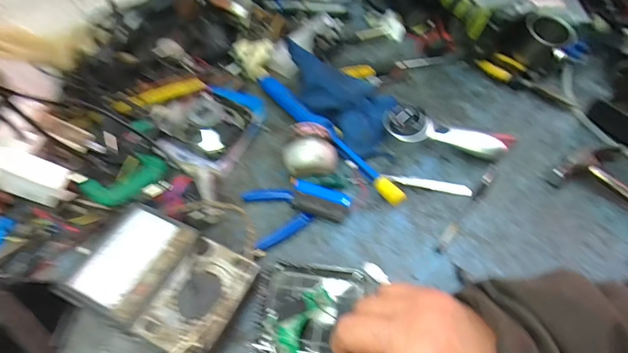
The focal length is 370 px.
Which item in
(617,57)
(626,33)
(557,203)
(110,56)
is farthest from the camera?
(626,33)

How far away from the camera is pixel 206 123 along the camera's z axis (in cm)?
48.8

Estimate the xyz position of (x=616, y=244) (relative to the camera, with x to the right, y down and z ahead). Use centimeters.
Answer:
(33.7, 7.6, 41.1)

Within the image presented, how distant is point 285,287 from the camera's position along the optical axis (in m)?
0.391

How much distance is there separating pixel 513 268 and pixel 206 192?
361mm

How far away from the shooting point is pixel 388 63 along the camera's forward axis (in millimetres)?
623

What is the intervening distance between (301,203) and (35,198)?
314mm

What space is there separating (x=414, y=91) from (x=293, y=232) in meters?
0.315

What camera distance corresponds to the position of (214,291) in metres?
0.361

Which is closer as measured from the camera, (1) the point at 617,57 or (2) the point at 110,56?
(2) the point at 110,56

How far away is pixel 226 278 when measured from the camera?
0.367 meters

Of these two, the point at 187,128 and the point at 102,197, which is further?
the point at 187,128

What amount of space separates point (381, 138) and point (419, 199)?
0.345 ft

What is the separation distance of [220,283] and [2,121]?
0.317m

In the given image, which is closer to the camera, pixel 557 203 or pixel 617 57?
pixel 557 203

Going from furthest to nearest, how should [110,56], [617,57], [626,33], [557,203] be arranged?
[626,33], [617,57], [110,56], [557,203]

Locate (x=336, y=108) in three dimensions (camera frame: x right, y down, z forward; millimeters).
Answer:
(31, -95, 515)

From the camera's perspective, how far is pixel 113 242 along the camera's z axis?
0.396 m

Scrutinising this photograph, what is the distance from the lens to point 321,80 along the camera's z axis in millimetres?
535

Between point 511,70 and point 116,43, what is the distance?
24.18 inches

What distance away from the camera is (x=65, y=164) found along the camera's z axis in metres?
0.497

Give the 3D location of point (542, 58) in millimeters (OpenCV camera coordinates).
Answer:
(367, -190, 592)

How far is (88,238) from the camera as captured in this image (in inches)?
17.67
